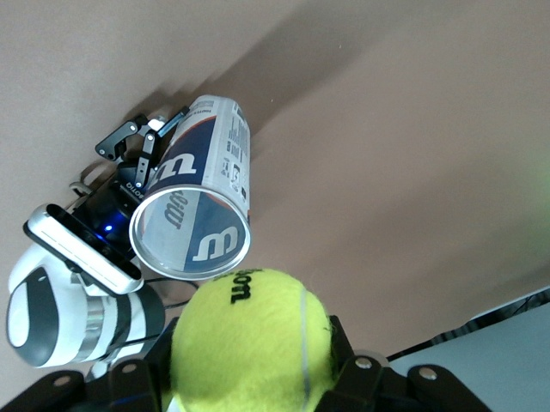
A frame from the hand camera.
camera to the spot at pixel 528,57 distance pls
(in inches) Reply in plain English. The camera sees the spot at pixel 528,57 at a depth of 14.0 inches.
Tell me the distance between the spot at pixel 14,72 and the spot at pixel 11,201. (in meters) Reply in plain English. The spot at pixel 11,201 lies at a distance from the spot at pixel 14,72 of about 0.183 meters.
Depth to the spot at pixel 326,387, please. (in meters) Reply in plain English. Measured from the camera, the spot at pixel 326,387 is 0.115 meters away.
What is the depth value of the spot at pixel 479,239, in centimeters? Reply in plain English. The distance between the lens and the spot at pixel 479,239 is 54.2 centimeters.
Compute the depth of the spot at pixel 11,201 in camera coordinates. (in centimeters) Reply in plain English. Relative to the camera, the spot at pixel 11,201 sits at a depth of 43.4 centimeters.
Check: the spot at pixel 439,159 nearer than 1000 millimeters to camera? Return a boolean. True
